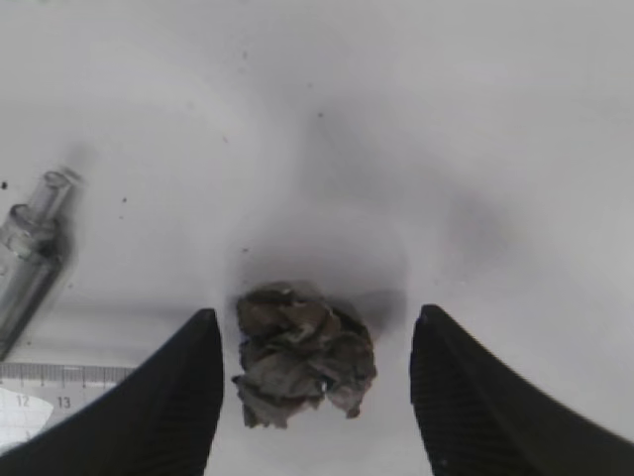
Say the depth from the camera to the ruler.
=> 125 mm
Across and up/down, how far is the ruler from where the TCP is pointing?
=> left 70 mm and down 19 mm
